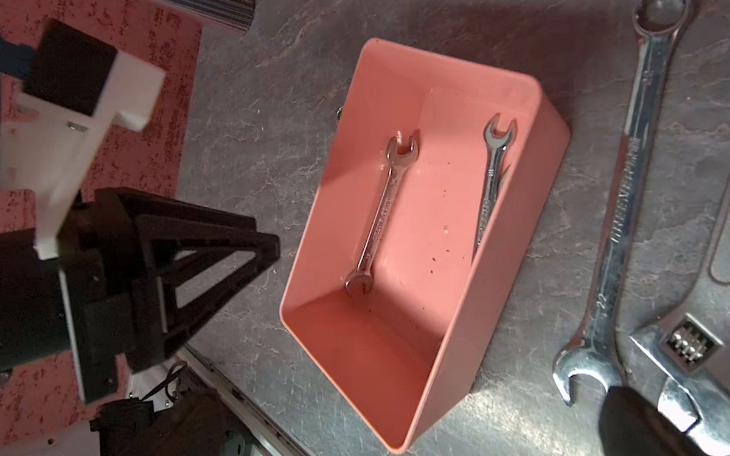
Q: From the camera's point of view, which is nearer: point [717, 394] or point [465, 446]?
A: That's point [717, 394].
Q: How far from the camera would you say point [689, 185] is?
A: 227 mm.
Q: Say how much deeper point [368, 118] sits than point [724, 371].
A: By about 128 mm.
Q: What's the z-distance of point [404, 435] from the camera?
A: 281 mm, roughly.
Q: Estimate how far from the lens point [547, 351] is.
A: Depth: 288 mm.
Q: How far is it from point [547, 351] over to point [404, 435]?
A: Best guess: 112 mm.
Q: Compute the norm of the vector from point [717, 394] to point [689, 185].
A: Straight line: 108 mm.
